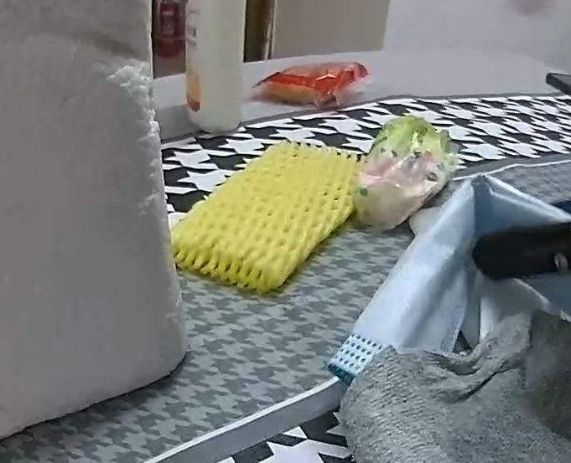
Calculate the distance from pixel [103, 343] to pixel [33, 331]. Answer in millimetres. 24
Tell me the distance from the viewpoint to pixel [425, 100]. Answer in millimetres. 420
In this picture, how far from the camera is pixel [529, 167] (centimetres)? 32.1
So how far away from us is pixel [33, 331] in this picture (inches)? 5.6
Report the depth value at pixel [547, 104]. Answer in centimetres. 44.9
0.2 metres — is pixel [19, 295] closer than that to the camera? yep
